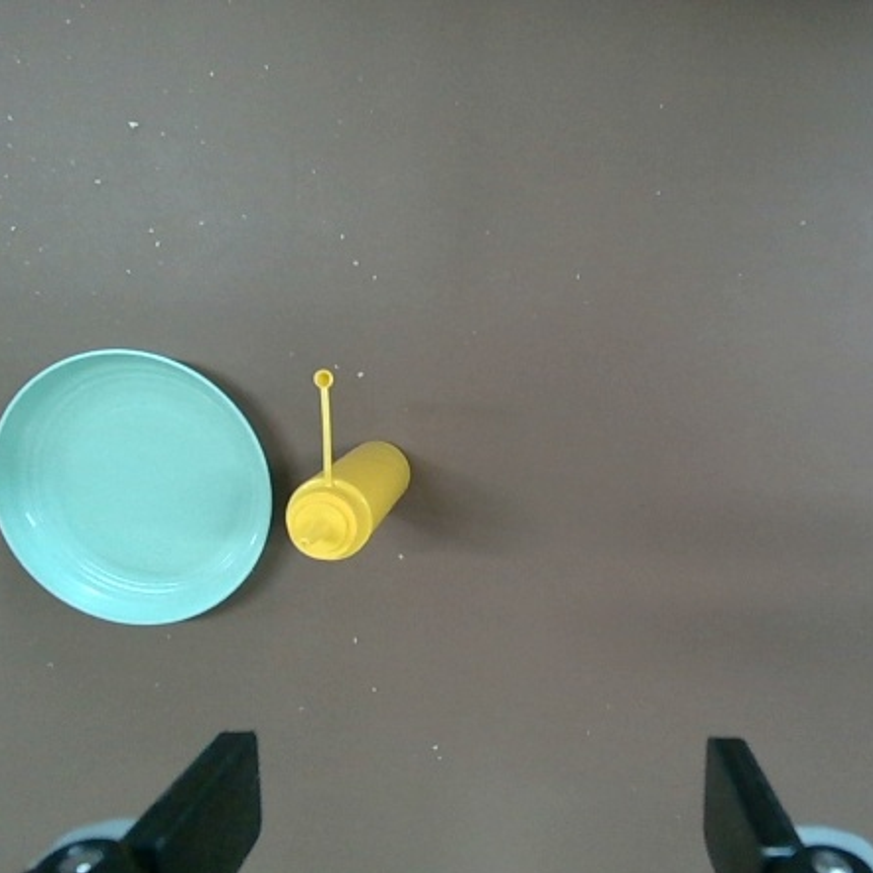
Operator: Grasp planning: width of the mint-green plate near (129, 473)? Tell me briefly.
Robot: Close to 0.198 m.
